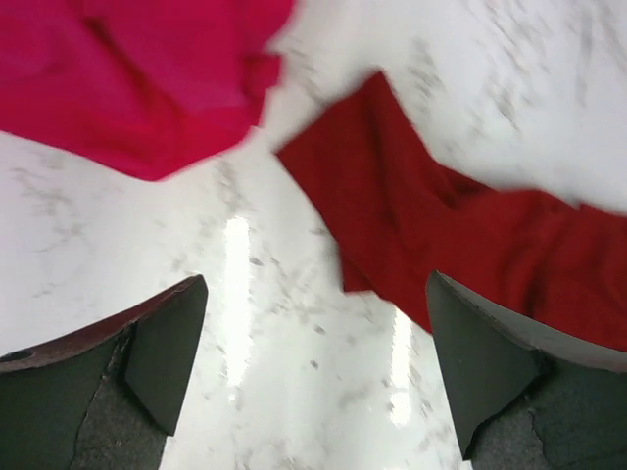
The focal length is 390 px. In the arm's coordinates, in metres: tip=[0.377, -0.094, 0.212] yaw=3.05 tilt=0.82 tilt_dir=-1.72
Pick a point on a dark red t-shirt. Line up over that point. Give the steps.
Dark red t-shirt: at (470, 225)
Spot straight below the gripper: (304, 243)
Error right in the picture ≈ 0.142 m
Error up in the picture ≈ 0.016 m
Picture right, in the arm's axes = (cos(yaw), sin(yaw)) = (cos(3.05), sin(3.05)) = (-0.996, 0.091)
Picture up, in the arm's axes = (-sin(yaw), cos(yaw)) = (-0.091, -0.996)
Move = error right * picture right + error up * picture up = 0.142 * (-0.996, 0.091) + 0.016 * (-0.091, -0.996) = (-0.143, -0.003) m
Target = tip + move = (0.377, -0.094) + (-0.143, -0.003) = (0.234, -0.097) m
Distance to move = sqrt((-0.143)^2 + (-0.003)^2) = 0.143 m
Lined up already (within 0.02 m)? 0.143 >= 0.02, so no
